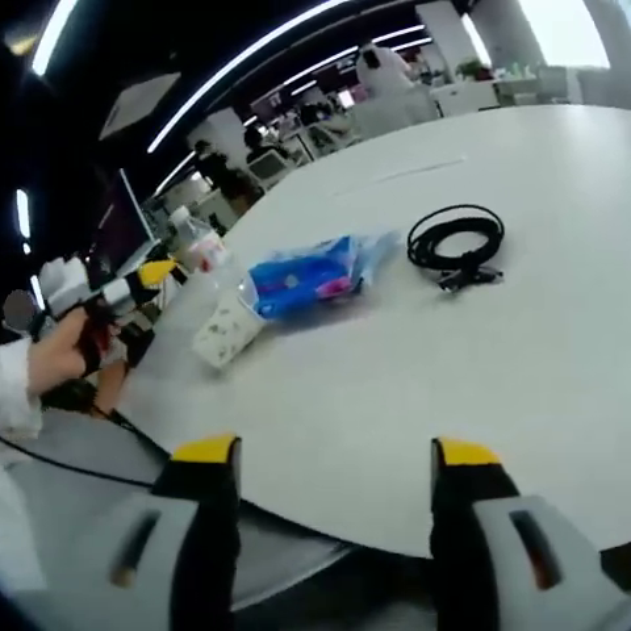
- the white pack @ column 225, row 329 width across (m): 0.05
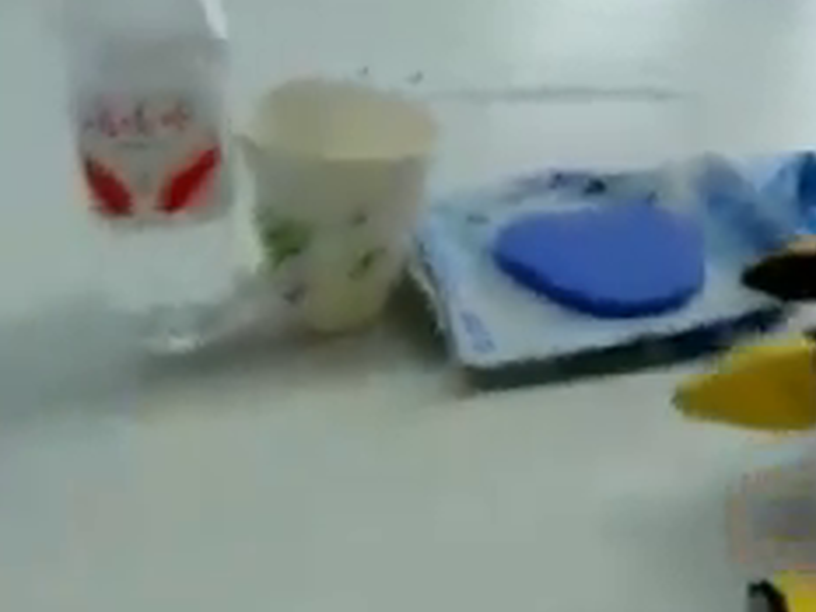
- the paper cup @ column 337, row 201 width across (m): 0.06
